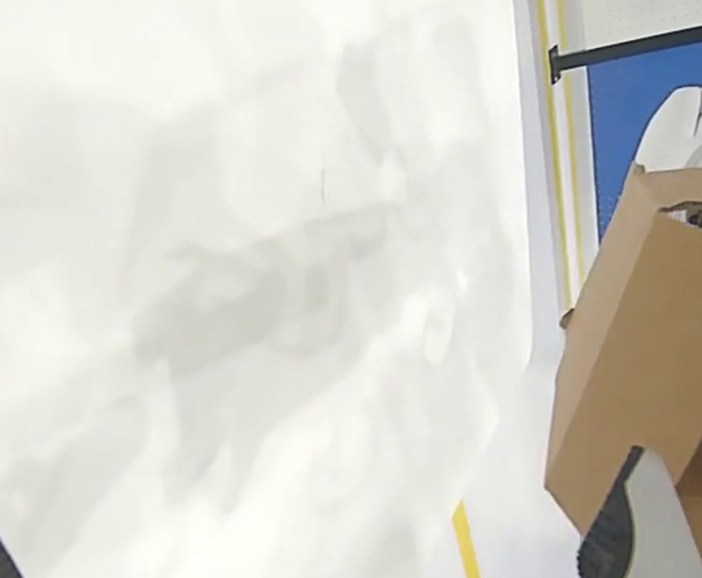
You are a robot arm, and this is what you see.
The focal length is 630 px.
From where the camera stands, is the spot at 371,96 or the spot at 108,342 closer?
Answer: the spot at 108,342
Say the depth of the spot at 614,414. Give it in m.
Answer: approx. 0.160 meters
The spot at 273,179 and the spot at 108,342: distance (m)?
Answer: approx. 0.114 meters
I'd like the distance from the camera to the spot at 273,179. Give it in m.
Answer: approx. 0.285 meters
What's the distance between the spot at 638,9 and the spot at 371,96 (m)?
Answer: approx. 2.819 meters
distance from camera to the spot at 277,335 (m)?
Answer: approx. 0.284 meters
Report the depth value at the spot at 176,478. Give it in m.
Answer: approx. 0.225 meters
